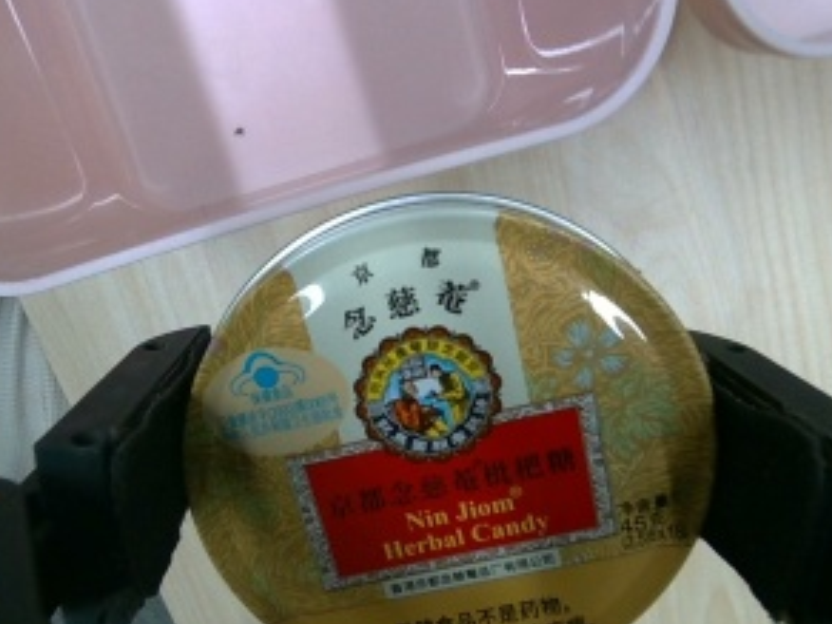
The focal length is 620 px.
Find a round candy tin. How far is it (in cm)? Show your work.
Position in the image: (451, 428)
Opposite edges: (188, 433), (709, 425)
Size in pixels = √((709 - 188)² + (433 - 425)²) = 521 px
Physical size ≈ 6.1 cm
Distance from the camera = focal length × physical size / size in pixels = 620 × 6.1 / 521 = 7.3 cm
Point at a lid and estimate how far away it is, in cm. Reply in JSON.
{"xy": [799, 18], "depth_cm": 13.3}
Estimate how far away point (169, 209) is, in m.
0.24
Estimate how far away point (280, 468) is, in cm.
7.2
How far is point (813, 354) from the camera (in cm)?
26.8
